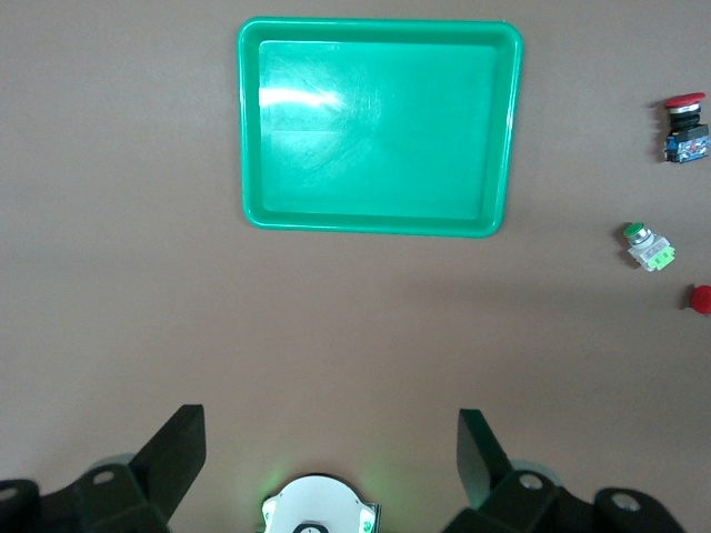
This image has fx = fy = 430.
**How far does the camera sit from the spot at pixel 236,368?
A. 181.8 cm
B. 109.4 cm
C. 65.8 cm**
C

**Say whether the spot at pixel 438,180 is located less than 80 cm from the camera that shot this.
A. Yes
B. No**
A

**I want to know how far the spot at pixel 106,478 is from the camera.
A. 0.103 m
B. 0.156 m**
A

